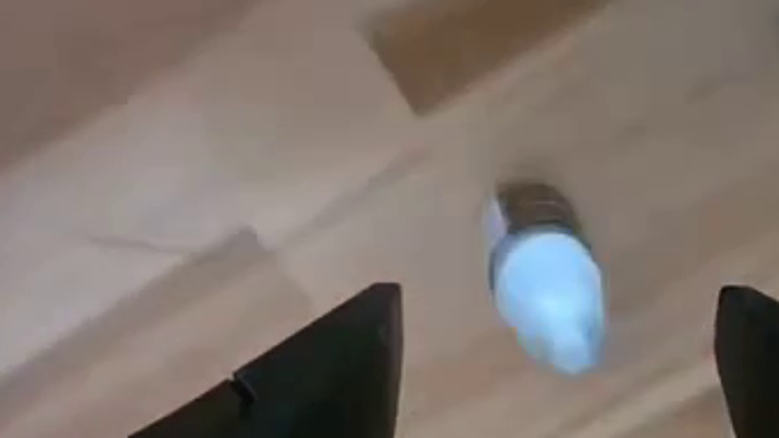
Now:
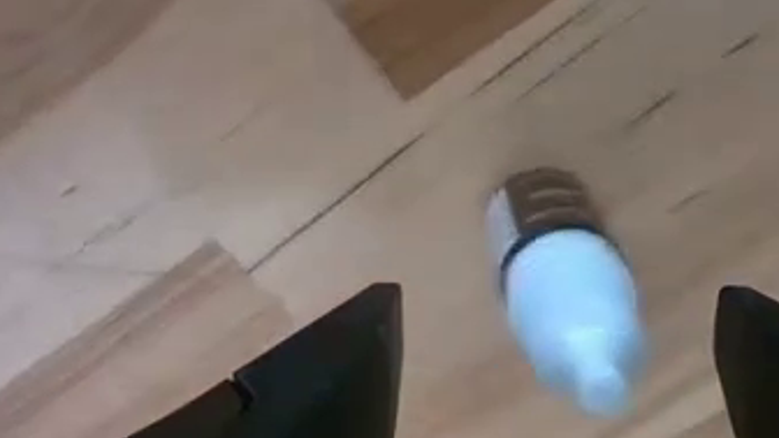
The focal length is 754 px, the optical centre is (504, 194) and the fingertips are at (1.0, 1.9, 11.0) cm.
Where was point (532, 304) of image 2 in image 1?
[517, 295]
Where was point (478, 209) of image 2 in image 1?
[475, 209]
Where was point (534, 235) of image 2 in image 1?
[520, 235]
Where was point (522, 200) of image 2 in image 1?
[512, 204]
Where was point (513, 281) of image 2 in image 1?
[501, 274]
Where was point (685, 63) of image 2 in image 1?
[655, 99]
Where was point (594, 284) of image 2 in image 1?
[571, 279]
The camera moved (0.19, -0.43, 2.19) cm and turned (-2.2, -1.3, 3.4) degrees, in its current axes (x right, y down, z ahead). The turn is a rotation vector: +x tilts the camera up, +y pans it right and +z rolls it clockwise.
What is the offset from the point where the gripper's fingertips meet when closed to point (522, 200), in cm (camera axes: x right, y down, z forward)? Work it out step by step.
Match in image 1: (512, 204)
Lens distortion: small
Corrected for the turn = (512, 204) rotated by (2.2, 1.3, -3.4) degrees = (529, 174)
Disparity in y = 174 - 200 = -26 px
Pixels from centre = 174 - 194 = -20 px
Depth = (focal length * move down - pixels from centre * move ahead) / disparity = (754 * (-0.43) - (-20) * 2.19) / (-26) = (-324.22 - (-43.8)) / (-26) = -280.42 / (-26) = 10.8 cm
Right of the camera = (x - centre x) * depth / focal length = (522 - 504) * 10.8 / 754 = 0.3 cm
Down from the camera = (y - centre y) * depth / focal length = (200 - 194) * 10.8 / 754 = 0.1 cm
Offset = (right, down, depth) - fingertips = (0.3, 0.1, 10.8) - (1.0, 1.9, 11.0) = (-0.7, -1.8, -0.2) cm
Between the fingers? maybe
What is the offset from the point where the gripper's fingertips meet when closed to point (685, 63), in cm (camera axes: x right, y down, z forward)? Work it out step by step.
Match in image 1: (655, 99)
Lens distortion: small
Corrected for the turn = (655, 99) rotated by (2.2, 1.3, -3.4) degrees = (667, 60)
Disparity in x = 667 - 685 = -18 px
Pixels from centre = 667 - 504 = 163 px
Depth = (focal length * move right - pixels from centre * move ahead) / disparity = (754 * 0.19 - 163 * 2.19) / (-18) = (143.26 - 356.97) / (-18) = -213.71 / (-18) = 11.9 cm
Right of the camera = (x - centre x) * depth / focal length = (685 - 504) * 11.9 / 754 = 2.9 cm
Down from the camera = (y - centre y) * depth / focal length = (63 - 194) * 11.9 / 754 = -2.1 cm
Offset = (right, down, depth) - fingertips = (2.9, -2.1, 11.9) - (1.0, 1.9, 11.0) = (1.9, -4.0, 0.9) cm
Between the fingers? no
